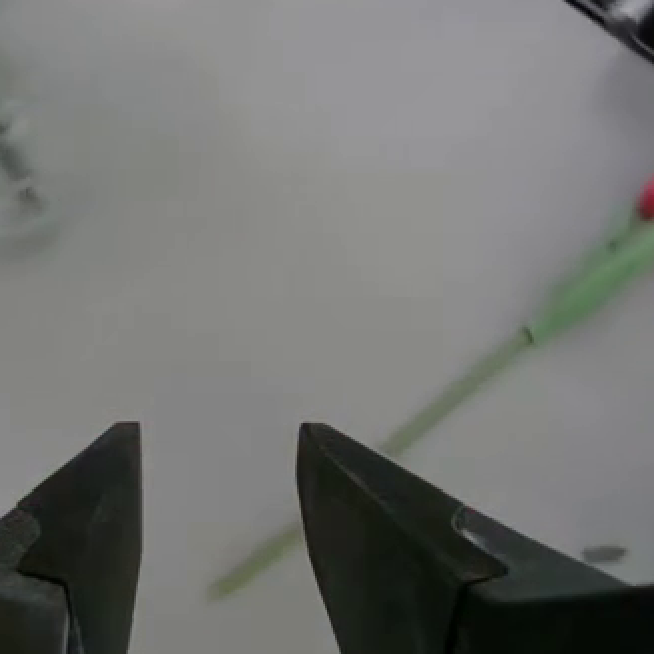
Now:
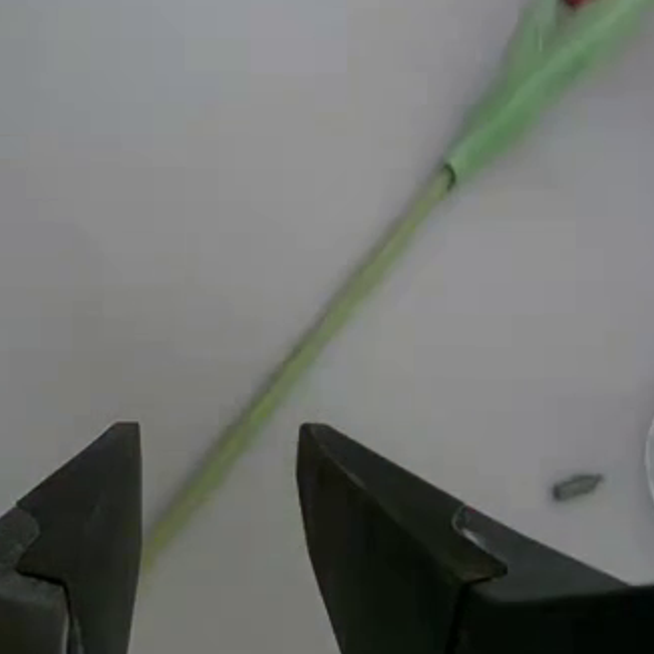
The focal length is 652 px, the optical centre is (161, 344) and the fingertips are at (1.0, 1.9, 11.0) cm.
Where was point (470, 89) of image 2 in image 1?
[552, 275]
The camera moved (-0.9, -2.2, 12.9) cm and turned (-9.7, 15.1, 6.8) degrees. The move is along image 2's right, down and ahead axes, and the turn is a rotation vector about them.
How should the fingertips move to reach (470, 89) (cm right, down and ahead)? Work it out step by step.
Match in image 1: (552, 275)
Lens distortion: small
Corrected for the turn = (552, 275) rotated by (9.7, -15.1, -6.8) degrees = (340, 141)
Disparity in x = 340 − 470 = -130 px
Pixels from centre = 340 − 161 = 179 px
Depth = (focal length × move right − pixels from centre × move ahead) / disparity = (652 × (-0.9) − 179 × 12.9) / (-130) = (-586.8 − 2309.1) / (-130) = -2895.9 / (-130) = 22.3 cm
Right of the camera ≈ 10.7 cm
Down from the camera ≈ -8.8 cm
From the fingertips = (right, down, depth) − fingertips = (10.7, -8.8, 22.3) − (1.0, 1.9, 11.0) = (9.7, -10.7, 11.3) cm
Would the fingertips close on that exact spot? no
